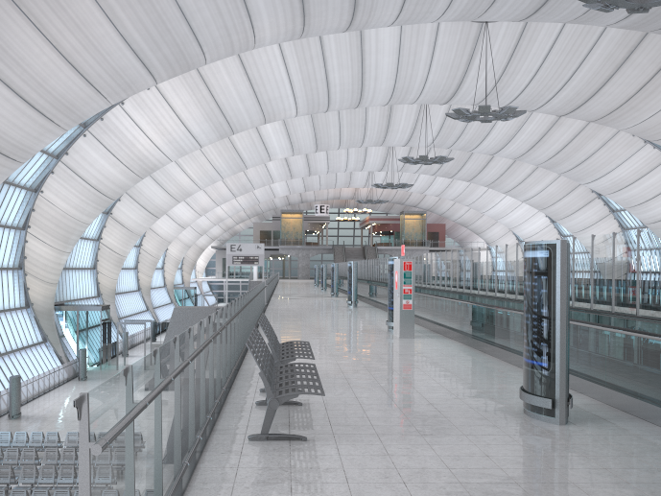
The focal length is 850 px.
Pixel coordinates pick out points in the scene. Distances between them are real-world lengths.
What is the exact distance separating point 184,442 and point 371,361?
310 inches

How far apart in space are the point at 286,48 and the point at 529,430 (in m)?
38.3

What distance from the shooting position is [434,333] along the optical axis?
2099cm

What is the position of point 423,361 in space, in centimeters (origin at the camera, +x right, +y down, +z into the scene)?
(159, 194, 1459)

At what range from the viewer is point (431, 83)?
49280mm

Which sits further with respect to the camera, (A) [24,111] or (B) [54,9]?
(A) [24,111]

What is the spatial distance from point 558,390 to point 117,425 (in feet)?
19.9

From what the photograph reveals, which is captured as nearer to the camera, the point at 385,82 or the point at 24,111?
the point at 24,111

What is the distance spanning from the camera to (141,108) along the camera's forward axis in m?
45.2

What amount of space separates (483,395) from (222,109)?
39.0 m

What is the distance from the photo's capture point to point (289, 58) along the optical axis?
45130 millimetres

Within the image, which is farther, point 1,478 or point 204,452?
point 1,478

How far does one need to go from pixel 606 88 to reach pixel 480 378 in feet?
132

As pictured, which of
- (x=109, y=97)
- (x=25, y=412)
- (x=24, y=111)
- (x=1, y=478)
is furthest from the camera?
(x=25, y=412)

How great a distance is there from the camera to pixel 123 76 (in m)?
31.5

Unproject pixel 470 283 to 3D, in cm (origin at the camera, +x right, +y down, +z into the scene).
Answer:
(405, 103, 2476)

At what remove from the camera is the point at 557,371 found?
870cm

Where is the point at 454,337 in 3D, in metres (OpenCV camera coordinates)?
(2.76, 2.00, 19.06)

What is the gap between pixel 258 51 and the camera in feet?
145

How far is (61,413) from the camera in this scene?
37409 mm

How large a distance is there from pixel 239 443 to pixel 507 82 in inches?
1748

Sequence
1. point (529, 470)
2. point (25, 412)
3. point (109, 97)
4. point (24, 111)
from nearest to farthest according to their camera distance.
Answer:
point (529, 470) → point (24, 111) → point (109, 97) → point (25, 412)

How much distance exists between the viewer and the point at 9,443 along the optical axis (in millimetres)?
28531
